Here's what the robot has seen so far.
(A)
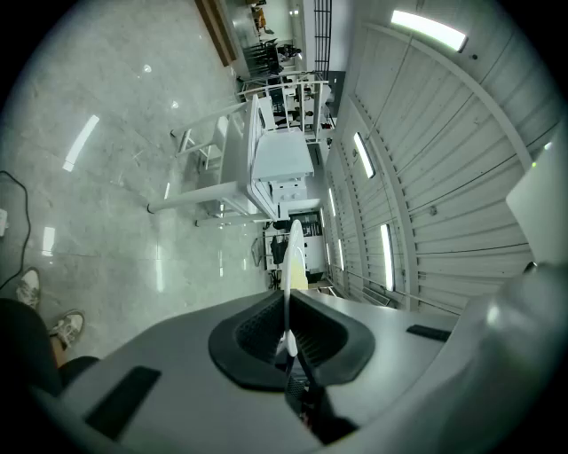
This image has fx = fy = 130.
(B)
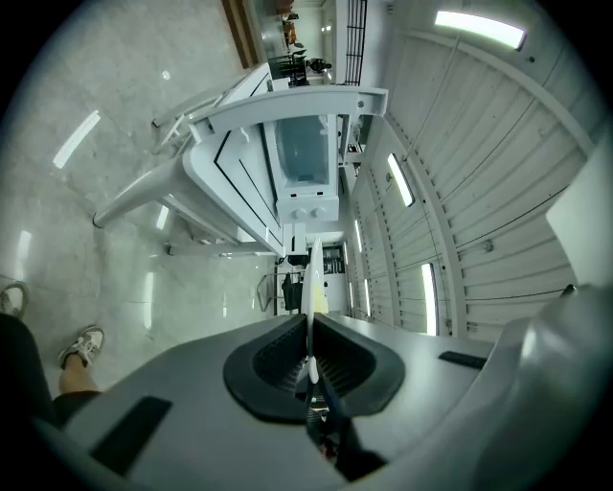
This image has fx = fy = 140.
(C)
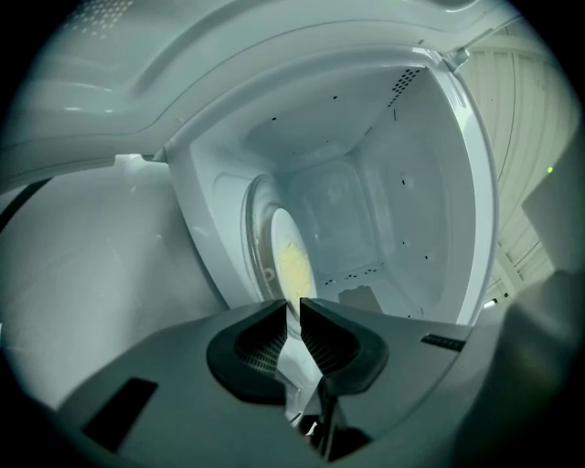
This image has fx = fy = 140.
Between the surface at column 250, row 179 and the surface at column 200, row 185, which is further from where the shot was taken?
The surface at column 250, row 179

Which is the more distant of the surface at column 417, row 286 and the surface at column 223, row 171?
The surface at column 417, row 286

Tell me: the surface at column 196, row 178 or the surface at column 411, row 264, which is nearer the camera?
The surface at column 196, row 178

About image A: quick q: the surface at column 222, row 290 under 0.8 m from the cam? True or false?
False

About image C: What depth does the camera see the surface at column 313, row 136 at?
Around 0.15 m

